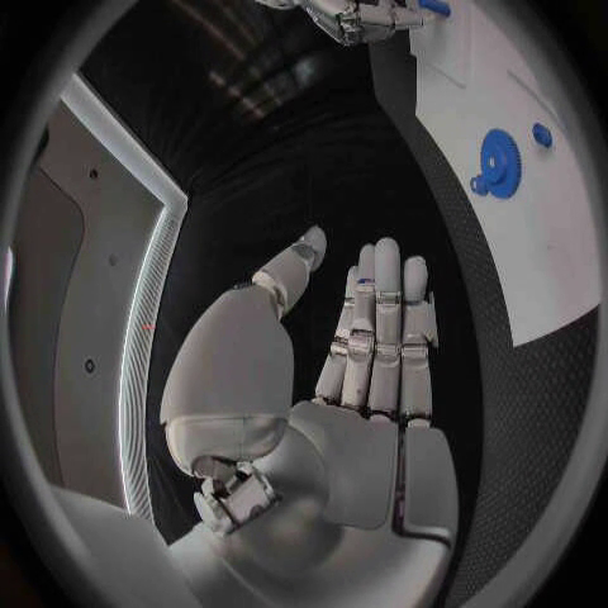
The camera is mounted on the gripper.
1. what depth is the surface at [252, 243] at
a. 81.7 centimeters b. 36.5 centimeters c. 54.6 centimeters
a
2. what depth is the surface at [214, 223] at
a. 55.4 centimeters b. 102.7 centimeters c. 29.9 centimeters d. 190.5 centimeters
b
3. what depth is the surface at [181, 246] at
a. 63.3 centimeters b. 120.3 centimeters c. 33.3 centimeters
b
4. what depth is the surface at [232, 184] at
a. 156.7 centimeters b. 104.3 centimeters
b
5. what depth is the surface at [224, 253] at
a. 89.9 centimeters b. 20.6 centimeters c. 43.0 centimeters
a
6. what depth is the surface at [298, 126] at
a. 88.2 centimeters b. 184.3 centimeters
a
